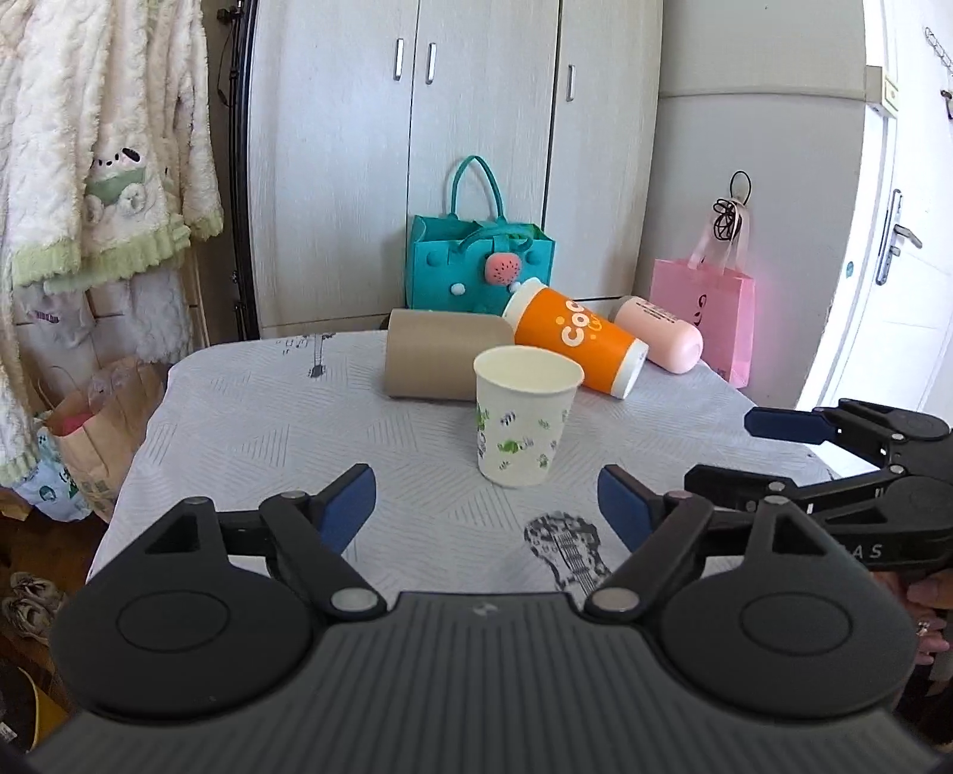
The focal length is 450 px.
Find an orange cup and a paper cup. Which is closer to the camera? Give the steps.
Orange cup: at (544, 318), depth ≈ 41.8 cm
Paper cup: at (524, 385), depth ≈ 28.2 cm
Depths: 28.2 < 41.8
Closer: paper cup
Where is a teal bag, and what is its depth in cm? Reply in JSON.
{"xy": [448, 251], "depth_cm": 81.7}
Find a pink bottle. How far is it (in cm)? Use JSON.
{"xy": [673, 340], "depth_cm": 45.9}
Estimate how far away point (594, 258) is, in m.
1.21
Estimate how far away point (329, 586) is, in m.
0.06
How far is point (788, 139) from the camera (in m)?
0.69
